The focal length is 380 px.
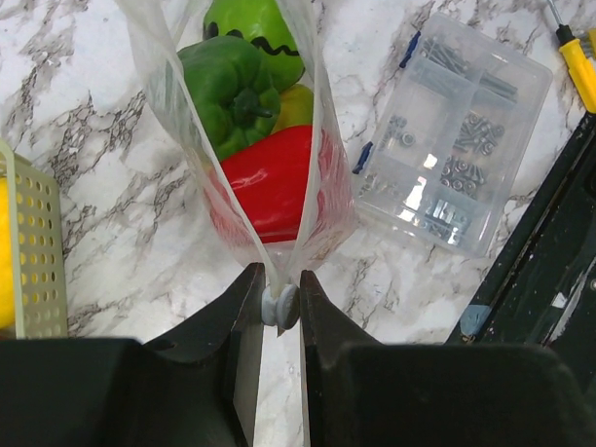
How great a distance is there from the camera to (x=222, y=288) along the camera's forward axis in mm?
355

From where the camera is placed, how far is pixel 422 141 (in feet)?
1.27

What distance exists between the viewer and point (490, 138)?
395 millimetres

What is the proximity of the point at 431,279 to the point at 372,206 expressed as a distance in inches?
3.75

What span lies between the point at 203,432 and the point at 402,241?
0.34 meters

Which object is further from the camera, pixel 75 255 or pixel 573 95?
pixel 573 95

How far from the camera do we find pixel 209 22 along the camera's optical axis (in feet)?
0.87

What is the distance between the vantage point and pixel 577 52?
0.41m

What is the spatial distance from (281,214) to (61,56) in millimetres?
301

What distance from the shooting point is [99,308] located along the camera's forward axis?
339 mm

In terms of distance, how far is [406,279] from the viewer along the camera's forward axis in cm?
37.7

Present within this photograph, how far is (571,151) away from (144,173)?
44.5 centimetres

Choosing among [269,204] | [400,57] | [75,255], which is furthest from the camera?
[400,57]

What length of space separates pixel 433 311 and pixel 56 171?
15.05 inches

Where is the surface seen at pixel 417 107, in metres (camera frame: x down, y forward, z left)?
(-0.117, 0.388, -0.121)

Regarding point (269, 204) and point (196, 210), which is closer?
point (269, 204)

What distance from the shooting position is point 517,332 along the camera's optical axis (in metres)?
0.39

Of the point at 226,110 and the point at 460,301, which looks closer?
the point at 226,110

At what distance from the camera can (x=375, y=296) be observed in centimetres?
37.2

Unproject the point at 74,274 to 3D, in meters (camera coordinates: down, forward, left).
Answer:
(0.046, 0.340, 0.202)

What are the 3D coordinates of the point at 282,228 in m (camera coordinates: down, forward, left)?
(0.003, 0.210, 0.008)

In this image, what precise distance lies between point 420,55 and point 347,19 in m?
0.09

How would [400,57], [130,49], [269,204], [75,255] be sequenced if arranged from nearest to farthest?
[269,204] → [75,255] → [130,49] → [400,57]
